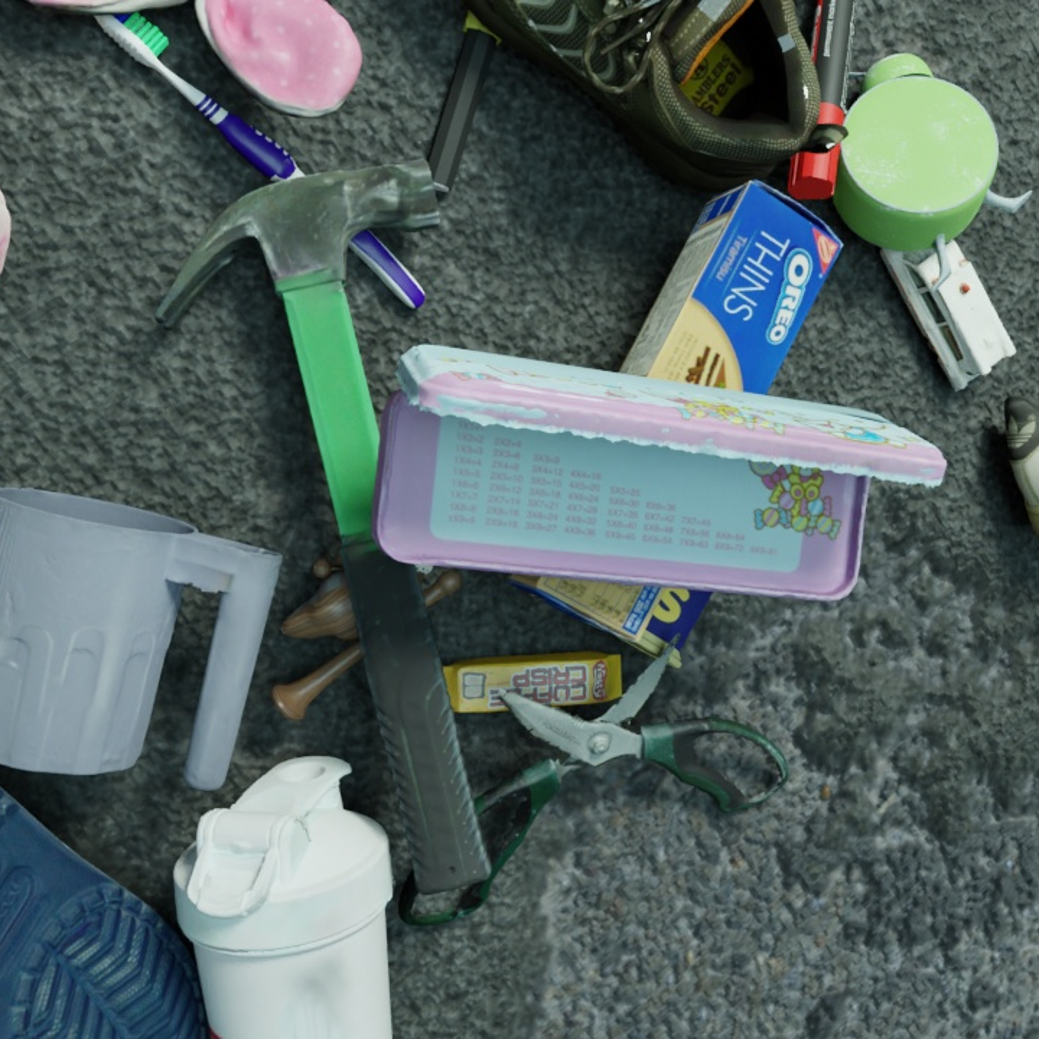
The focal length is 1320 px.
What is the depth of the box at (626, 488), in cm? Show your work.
Edge pixels: (380, 426), (944, 477)
True size across the line of sight ≈ 22.1 cm
Size in pixels = √((944 − 380)² + (477 − 426)²) = 566 px
Distance = focal length × true size / size in pixels = 1320 × 22.1 / 566 = 51.5 cm
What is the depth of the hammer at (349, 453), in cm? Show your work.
Edge pixels: (372, 165), (427, 893)
True size across the line of sight ≈ 32.3 cm
Size in pixels = √((427 − 372)² + (893 − 165)²) = 730 px
Distance = focal length × true size / size in pixels = 1320 × 32.3 / 730 = 58.4 cm
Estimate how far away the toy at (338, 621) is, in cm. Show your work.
Edge pixels: (280, 713), (454, 569)
True size across the line of sight ≈ 10.5 cm
Size in pixels = √((454 − 280)² + (713 − 569)²) = 226 px
Distance = focal length × true size / size in pixels = 1320 × 10.5 / 226 = 61.3 cm
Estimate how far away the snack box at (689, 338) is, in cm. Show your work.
Edge pixels: (797, 201), (587, 624)
True size across the line of sight ≈ 21.3 cm
Size in pixels = √((797 − 587)² + (624 − 201)²) = 472 px
Distance = focal length × true size / size in pixels = 1320 × 21.3 / 472 = 59.6 cm
